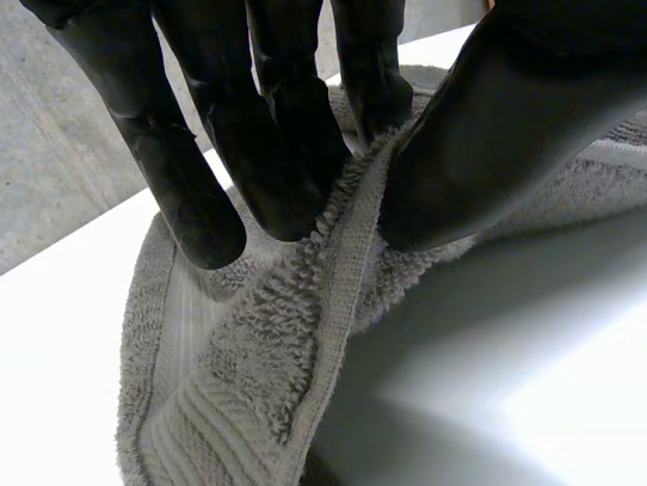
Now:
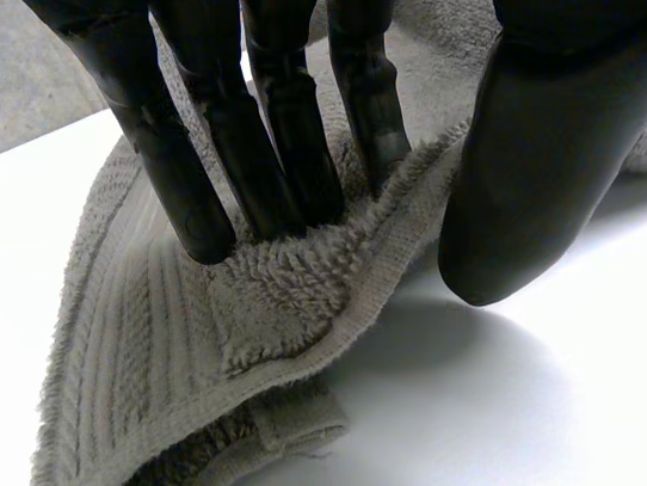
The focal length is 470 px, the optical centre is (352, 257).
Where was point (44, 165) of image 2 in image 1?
[59, 276]
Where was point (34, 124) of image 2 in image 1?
[44, 234]
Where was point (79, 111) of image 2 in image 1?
[86, 215]
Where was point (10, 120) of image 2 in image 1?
[22, 233]
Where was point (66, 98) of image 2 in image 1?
[73, 205]
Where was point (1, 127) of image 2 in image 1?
[14, 241]
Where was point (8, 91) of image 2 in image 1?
[19, 207]
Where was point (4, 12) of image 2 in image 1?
[11, 136]
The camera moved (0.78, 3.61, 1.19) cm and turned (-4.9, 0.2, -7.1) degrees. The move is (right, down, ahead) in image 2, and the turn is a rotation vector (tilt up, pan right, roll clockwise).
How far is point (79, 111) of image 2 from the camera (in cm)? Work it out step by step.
Match in image 1: (86, 215)
Lens distortion: small
Corrected for the turn = (86, 215) rotated by (4.9, -0.2, 7.1) degrees = (90, 141)
Parallax in y = 141 - 111 = 30 px
Pixels from centre = 141 - 257 = -116 px
Depth = (focal length * move down - pixels from centre * move ahead) / parallax = (470 * 3.61 - (-116) * 1.19) / 30 = (1696.7 - (-138.04)) / 30 = 1834.74 / 30 = 61.2 cm
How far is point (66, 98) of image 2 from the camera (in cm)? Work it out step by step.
Match in image 1: (73, 205)
Lens distortion: small
Corrected for the turn = (73, 205) rotated by (4.9, -0.2, 7.1) degrees = (77, 129)
Parallax in y = 129 - 98 = 31 px
Pixels from centre = 129 - 257 = -128 px
Depth = (focal length * move down - pixels from centre * move ahead) / parallax = (470 * 3.61 - (-128) * 1.19) / 31 = (1696.7 - (-152.32)) / 31 = 1849.02 / 31 = 59.6 cm
